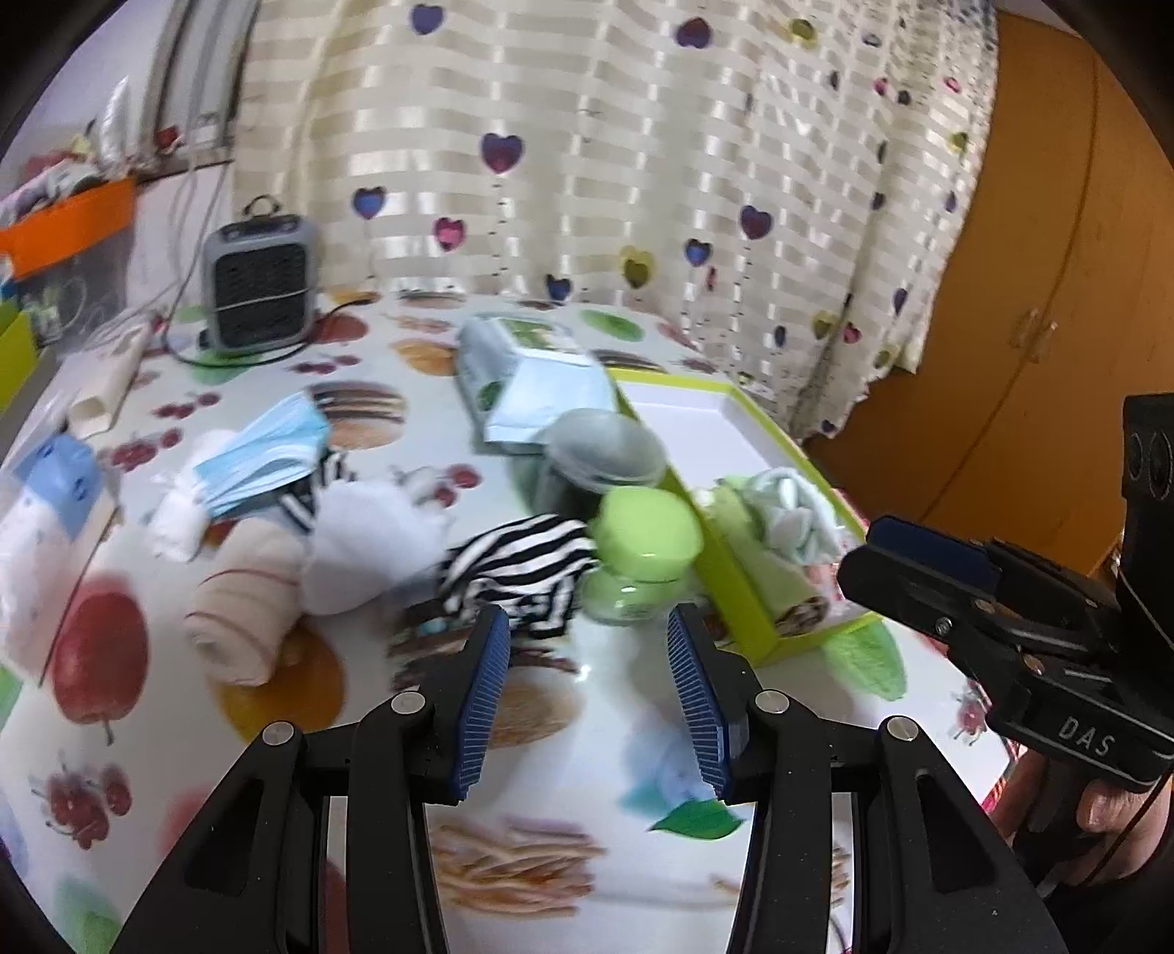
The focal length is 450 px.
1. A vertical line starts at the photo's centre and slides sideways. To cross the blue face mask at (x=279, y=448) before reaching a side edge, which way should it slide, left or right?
left
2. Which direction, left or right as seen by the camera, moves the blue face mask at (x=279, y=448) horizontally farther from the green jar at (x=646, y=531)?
left
